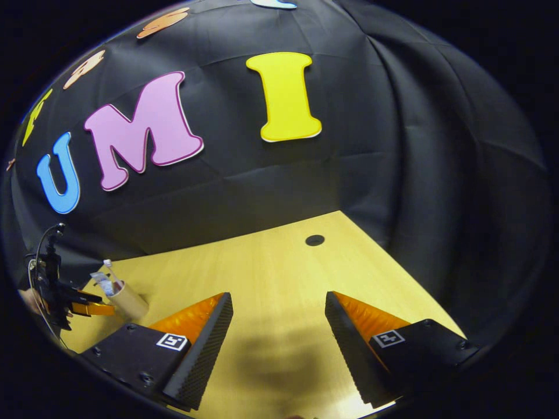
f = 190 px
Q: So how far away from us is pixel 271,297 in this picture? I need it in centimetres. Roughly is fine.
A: The depth is 34 cm.
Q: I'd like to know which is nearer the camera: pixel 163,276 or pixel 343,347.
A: I'd say pixel 343,347.
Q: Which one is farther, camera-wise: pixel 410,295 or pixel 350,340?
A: The more distant is pixel 410,295.
